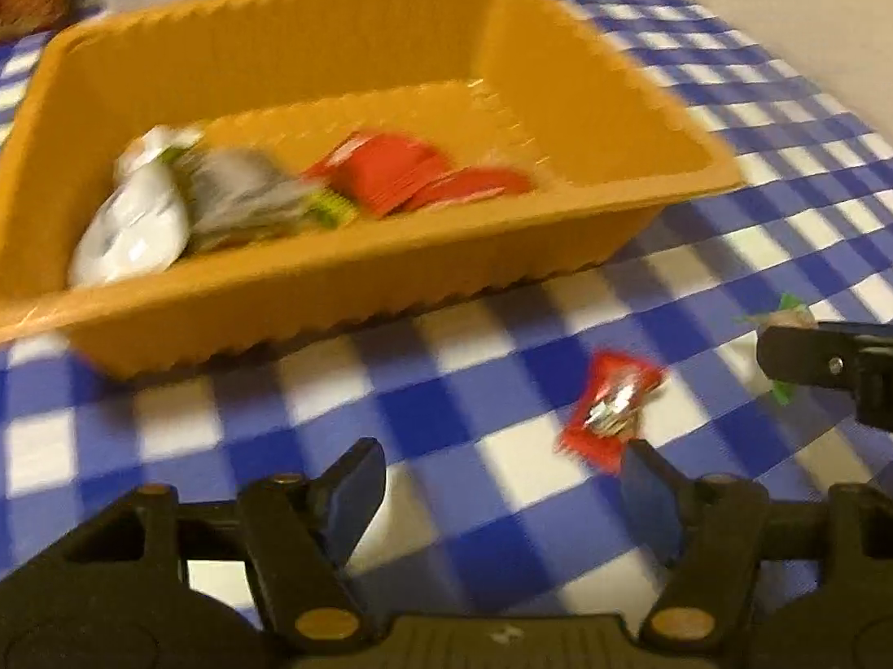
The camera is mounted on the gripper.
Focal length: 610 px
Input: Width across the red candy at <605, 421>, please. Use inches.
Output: ~0.8 inches
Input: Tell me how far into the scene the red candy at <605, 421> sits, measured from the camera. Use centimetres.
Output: ~19.8 centimetres
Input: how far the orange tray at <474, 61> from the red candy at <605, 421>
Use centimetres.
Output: ~23.8 centimetres
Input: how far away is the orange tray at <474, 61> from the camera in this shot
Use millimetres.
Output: ~341 millimetres
